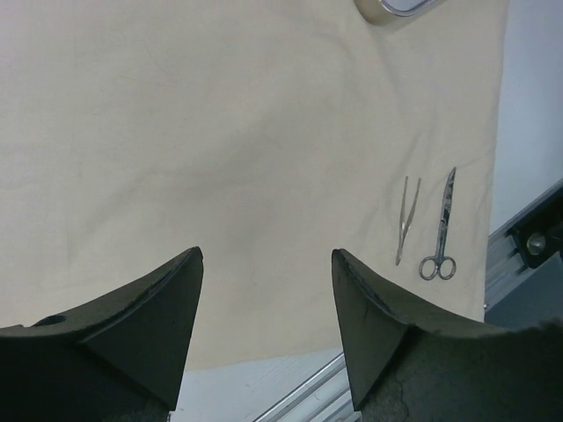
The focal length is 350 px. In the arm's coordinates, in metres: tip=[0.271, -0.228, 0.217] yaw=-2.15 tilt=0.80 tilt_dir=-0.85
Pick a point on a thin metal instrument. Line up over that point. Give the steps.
Thin metal instrument: pixel (403, 224)
Spot straight below the gripper: (224, 209)
Gap right in the image ≈ 0.202 m
Gap up in the image ≈ -0.022 m
Image right, in the arm's axes = (cos(yaw), sin(yaw)) = (cos(-2.15), sin(-2.15)) = (-0.547, -0.837)
Image up, in the arm's axes = (-sin(yaw), cos(yaw)) = (0.837, -0.547)
Move = gap right · image right + gap up · image up = 0.202 · (-0.547, -0.837) + (-0.022) · (0.837, -0.547) = (-0.129, -0.157) m
New position = tip + move = (0.271, -0.228) + (-0.129, -0.157) = (0.142, -0.385) m
Length of the move = √((-0.129)² + (-0.157)²) = 0.203 m
Lined up before moving (within 0.02 m)? 0.203 ≥ 0.02, so no
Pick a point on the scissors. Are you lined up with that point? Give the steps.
Scissors: pixel (438, 258)
Spot straight below the gripper: (224, 209)
Gap right in the image ≈ 0.254 m
Gap up in the image ≈ -0.065 m
Image right, in the arm's axes = (cos(yaw), sin(yaw)) = (cos(-2.15), sin(-2.15)) = (-0.547, -0.837)
Image up, in the arm's axes = (-sin(yaw), cos(yaw)) = (0.837, -0.547)
Move = gap right · image right + gap up · image up = 0.254 · (-0.547, -0.837) + (-0.065) · (0.837, -0.547) = (-0.193, -0.177) m
New position = tip + move = (0.271, -0.228) + (-0.193, -0.177) = (0.078, -0.405) m
Length of the move = √((-0.193)² + (-0.177)²) = 0.262 m
Lined up (within 0.02 m)? 0.262 ≥ 0.02, so no
